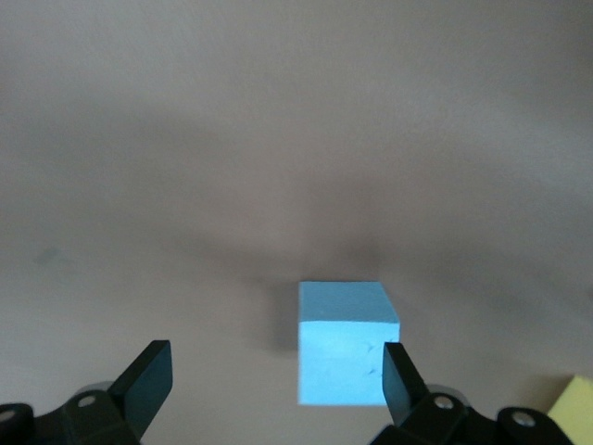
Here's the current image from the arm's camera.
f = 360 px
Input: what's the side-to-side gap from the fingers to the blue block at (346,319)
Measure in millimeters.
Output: 37 mm to the right
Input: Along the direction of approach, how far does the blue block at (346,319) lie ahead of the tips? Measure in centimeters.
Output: 3.9 cm
